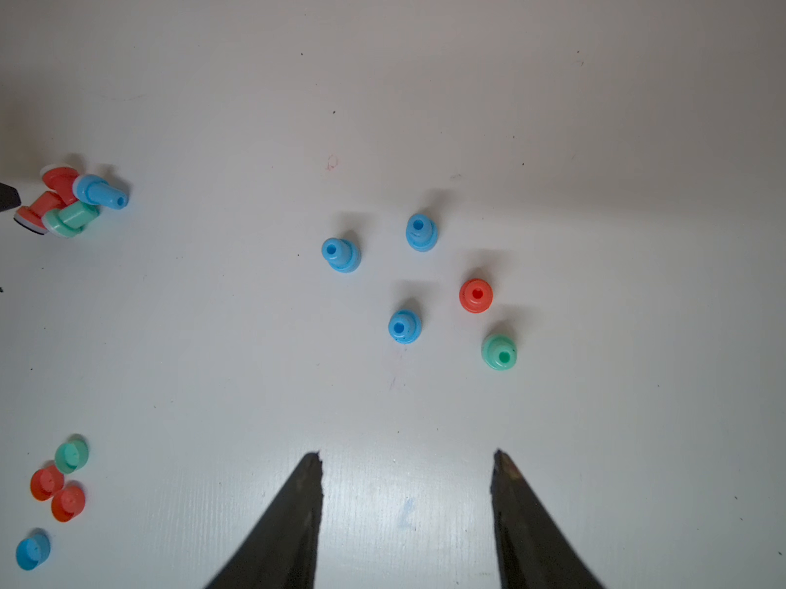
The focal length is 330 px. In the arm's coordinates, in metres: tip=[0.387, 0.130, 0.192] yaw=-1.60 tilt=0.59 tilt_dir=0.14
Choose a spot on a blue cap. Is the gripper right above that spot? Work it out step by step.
Blue cap: at (403, 324)
Going straight down, the gripper lands at: (432, 381)
Error right in the picture ≈ -0.020 m
Error up in the picture ≈ 0.043 m
Picture right, in the arm's axes = (cos(yaw), sin(yaw)) = (cos(-1.60), sin(-1.60)) = (-0.029, -1.000)
Picture up, in the arm's axes = (-sin(yaw), cos(yaw)) = (1.000, -0.029)
Move = error right · picture right + error up · picture up = -0.020 · (-0.029, -1.000) + 0.043 · (1.000, -0.029) = (0.044, 0.019) m
New position = tip + move = (0.387, 0.130) + (0.044, 0.019) = (0.431, 0.149) m
Distance to move = √(0.044² + 0.019²) = 0.048 m
Lined up (within 0.02 m)? 0.048 ≥ 0.02, so no
